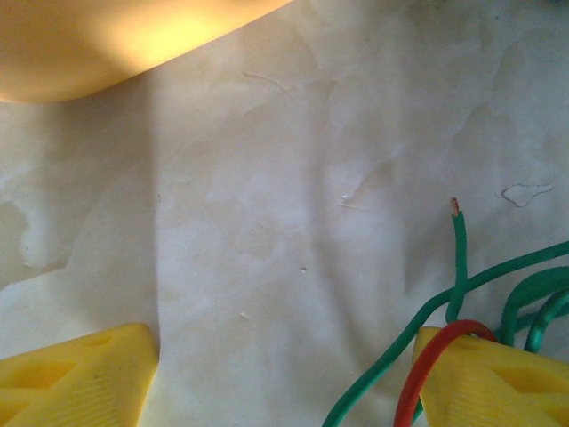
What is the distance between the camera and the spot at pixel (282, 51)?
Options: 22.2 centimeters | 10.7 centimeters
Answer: 10.7 centimeters
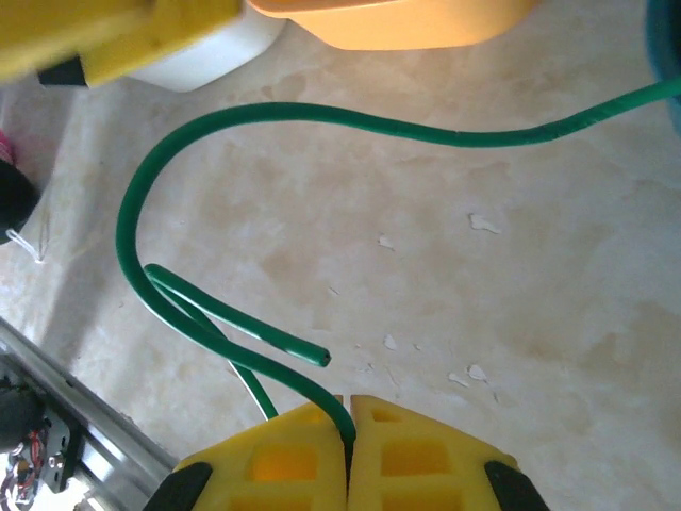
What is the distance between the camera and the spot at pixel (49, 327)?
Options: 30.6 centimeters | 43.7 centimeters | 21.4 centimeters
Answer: 43.7 centimeters
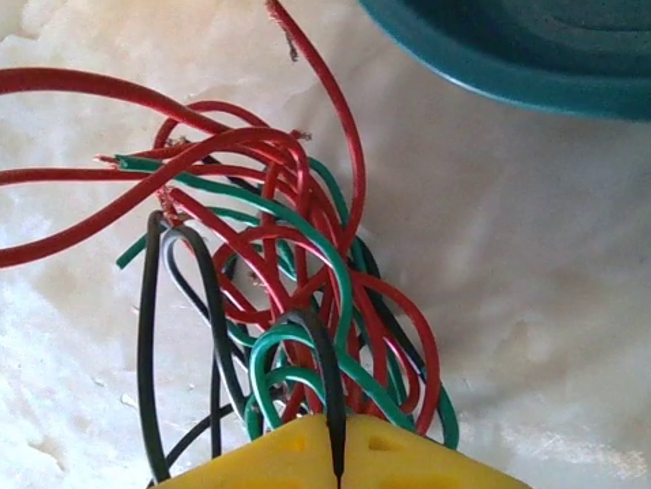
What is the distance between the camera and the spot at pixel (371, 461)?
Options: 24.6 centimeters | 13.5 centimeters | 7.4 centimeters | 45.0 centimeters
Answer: 7.4 centimeters
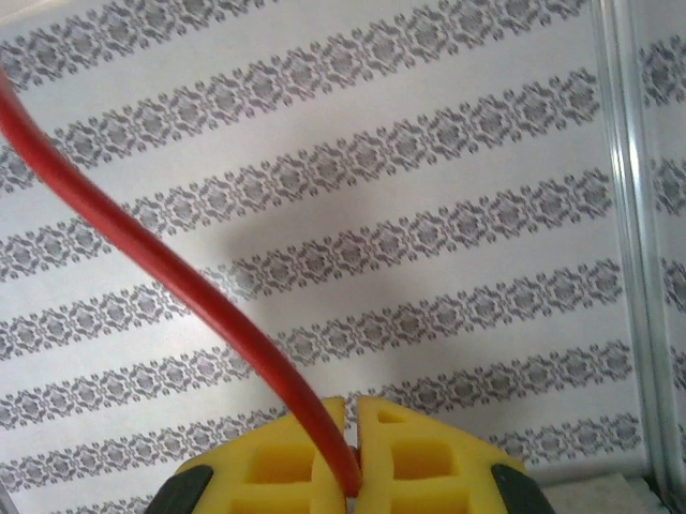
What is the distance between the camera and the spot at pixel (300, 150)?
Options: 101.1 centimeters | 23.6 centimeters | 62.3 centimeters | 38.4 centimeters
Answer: 62.3 centimeters
